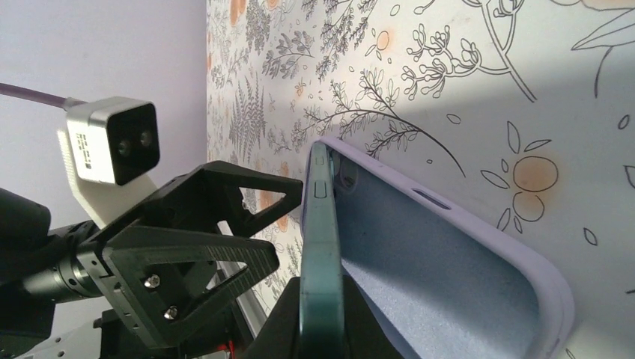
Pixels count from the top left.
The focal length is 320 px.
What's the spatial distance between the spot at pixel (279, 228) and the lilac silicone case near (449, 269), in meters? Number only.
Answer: 0.188
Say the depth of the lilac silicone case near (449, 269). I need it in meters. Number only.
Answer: 0.121
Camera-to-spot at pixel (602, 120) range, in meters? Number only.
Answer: 0.080
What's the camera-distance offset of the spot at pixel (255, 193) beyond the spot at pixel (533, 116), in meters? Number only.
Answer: 0.249
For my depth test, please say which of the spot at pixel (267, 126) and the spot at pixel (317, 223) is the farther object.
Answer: spot at pixel (267, 126)
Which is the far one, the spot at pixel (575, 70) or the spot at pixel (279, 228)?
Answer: spot at pixel (279, 228)
